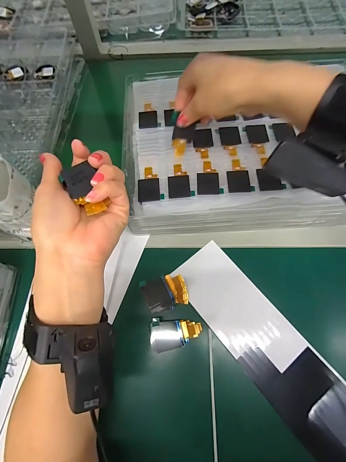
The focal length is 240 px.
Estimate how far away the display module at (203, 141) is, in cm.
32.9
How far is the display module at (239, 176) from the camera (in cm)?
30.5
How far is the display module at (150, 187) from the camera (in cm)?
30.8
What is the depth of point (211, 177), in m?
0.304
